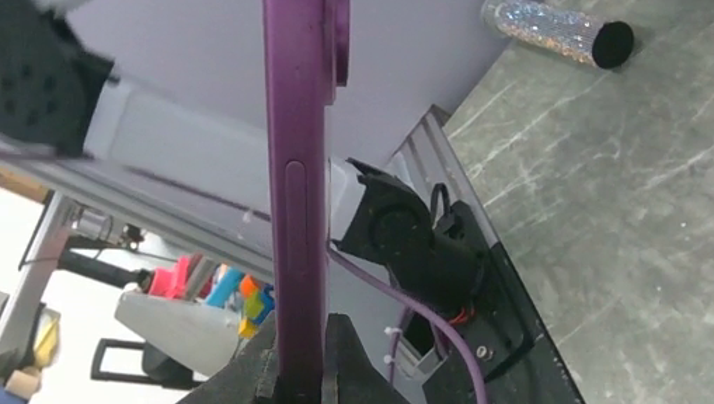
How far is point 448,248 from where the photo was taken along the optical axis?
50.9 centimetres

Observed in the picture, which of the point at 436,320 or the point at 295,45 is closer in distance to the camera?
the point at 295,45

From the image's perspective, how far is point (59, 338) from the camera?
2.780m

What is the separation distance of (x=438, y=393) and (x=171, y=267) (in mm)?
1089

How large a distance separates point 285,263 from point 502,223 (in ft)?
1.586

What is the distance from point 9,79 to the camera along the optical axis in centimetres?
36.1

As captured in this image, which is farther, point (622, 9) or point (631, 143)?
point (622, 9)

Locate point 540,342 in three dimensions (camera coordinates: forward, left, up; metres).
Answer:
(0.446, -0.135, -0.104)

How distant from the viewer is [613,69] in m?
0.524

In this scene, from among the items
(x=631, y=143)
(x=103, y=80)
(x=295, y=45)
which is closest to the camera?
(x=295, y=45)

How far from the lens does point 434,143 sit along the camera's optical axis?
73.3 cm

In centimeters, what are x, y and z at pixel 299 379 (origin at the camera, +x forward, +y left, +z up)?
(9.7, 0.9, -2.9)

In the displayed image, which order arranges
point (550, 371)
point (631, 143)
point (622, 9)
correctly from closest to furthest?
1. point (550, 371)
2. point (631, 143)
3. point (622, 9)

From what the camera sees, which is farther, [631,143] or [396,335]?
[396,335]

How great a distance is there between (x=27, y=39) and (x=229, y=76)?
36.7 centimetres

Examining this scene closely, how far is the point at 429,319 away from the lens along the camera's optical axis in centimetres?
52.0

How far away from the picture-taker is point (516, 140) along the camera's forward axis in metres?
0.592

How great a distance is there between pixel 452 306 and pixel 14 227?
317.1cm

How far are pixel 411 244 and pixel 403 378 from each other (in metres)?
0.151

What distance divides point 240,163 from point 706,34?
1.141ft

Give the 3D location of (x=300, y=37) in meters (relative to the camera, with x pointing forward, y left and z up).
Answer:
(0.078, 0.007, 0.020)

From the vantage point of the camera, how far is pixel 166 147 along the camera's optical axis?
0.414 meters

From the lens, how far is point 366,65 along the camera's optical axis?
73.7 centimetres
